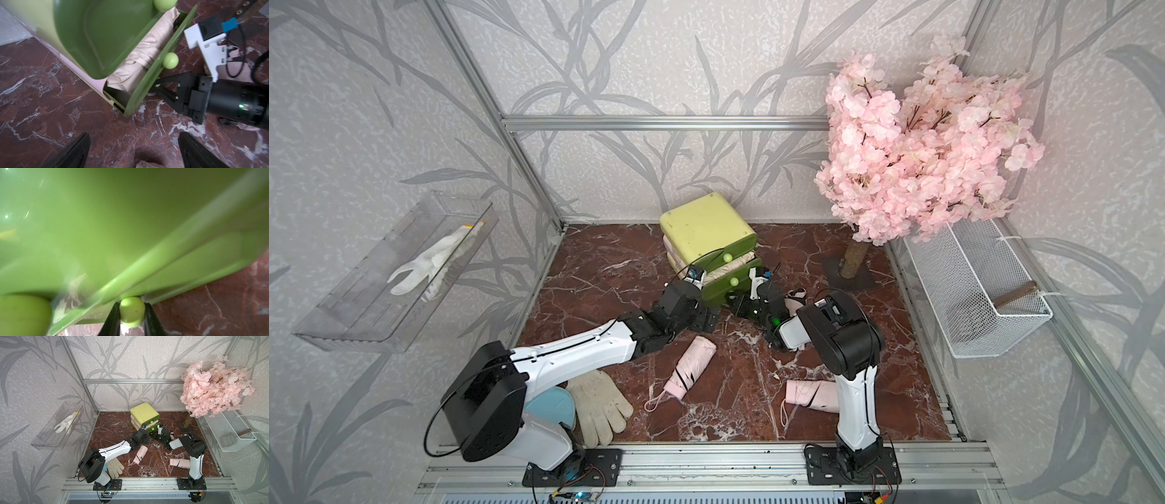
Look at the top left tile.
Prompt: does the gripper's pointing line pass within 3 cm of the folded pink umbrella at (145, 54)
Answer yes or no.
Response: no

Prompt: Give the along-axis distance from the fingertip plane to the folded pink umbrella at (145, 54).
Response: 7.0 cm

